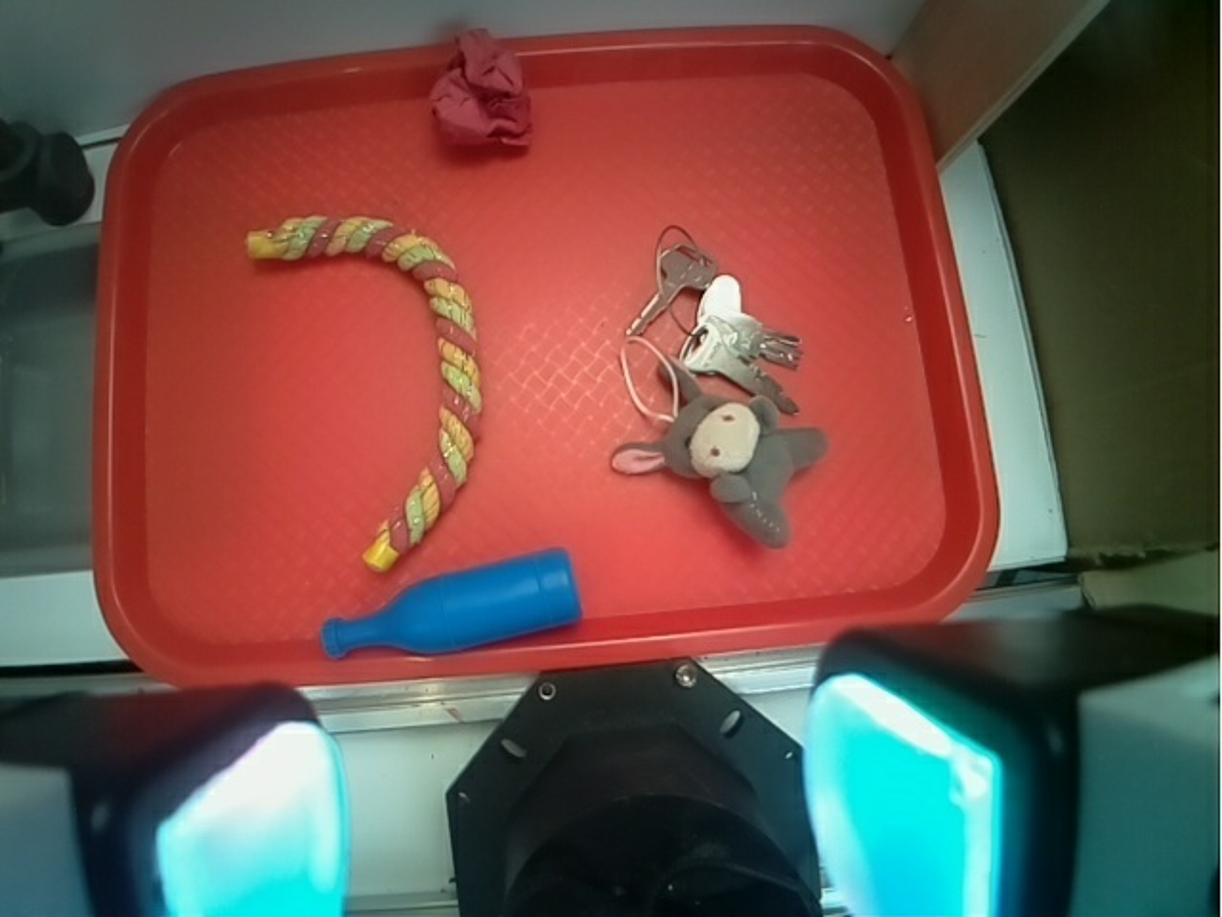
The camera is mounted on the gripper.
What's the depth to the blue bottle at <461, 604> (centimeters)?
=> 25 cm.
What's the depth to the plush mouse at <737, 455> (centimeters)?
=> The depth is 25 cm.
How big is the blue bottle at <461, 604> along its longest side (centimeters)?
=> 11 cm.
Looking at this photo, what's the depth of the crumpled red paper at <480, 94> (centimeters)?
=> Roughly 27 cm from the viewpoint.
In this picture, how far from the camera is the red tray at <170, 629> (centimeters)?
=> That's 27 cm.
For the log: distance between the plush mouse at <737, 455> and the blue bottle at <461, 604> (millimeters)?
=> Looks like 125 mm.
